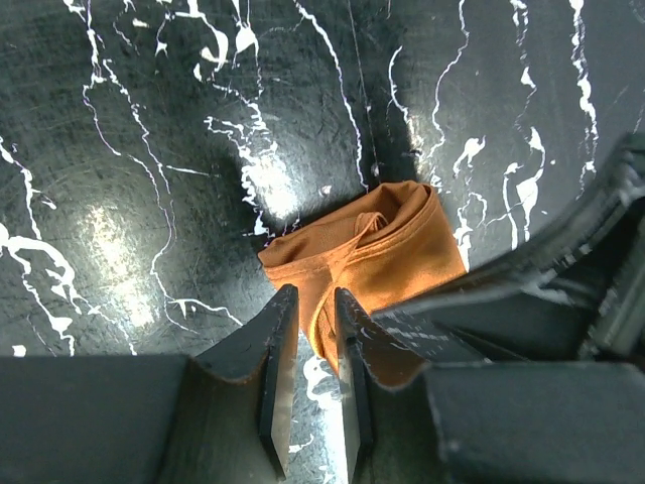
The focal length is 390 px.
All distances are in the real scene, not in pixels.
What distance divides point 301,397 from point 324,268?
9.0 centimetres

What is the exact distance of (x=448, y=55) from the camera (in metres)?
0.191

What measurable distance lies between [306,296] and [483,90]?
0.139 m

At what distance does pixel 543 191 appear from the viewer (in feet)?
0.749

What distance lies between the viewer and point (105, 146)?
0.160 meters

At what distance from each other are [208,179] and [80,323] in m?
0.087

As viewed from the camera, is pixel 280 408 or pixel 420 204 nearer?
pixel 280 408

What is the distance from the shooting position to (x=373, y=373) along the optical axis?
70 mm

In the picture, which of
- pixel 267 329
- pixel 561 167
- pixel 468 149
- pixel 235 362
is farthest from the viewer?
pixel 561 167

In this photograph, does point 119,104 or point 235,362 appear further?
point 119,104

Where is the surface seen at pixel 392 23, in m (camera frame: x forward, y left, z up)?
(0.179, -0.032, 0.102)

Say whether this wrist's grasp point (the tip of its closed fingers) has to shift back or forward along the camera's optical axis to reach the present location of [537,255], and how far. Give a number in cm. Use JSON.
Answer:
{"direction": "back", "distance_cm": 3.1}

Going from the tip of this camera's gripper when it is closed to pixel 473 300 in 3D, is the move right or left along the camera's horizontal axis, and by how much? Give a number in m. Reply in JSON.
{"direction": "right", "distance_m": 0.054}

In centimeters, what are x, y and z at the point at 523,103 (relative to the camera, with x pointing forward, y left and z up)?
(21.0, -10.7, 7.7)

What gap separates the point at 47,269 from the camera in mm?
166

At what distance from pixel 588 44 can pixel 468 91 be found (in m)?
0.078

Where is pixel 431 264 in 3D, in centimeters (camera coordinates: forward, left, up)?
(18.9, -5.2, -0.9)

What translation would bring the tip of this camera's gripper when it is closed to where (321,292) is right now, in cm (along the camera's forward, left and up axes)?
(2.6, -0.1, -0.2)

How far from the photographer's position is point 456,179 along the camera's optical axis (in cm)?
21.0

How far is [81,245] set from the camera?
167 millimetres

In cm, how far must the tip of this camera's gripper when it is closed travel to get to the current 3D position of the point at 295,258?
3.4

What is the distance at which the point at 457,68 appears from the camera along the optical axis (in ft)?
0.635

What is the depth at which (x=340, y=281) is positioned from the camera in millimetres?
180

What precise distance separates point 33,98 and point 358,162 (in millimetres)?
136

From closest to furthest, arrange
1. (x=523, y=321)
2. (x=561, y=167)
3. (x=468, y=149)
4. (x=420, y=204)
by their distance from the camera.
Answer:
(x=523, y=321) → (x=420, y=204) → (x=468, y=149) → (x=561, y=167)

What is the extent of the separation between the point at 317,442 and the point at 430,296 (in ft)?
0.428

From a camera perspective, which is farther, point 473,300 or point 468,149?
point 468,149
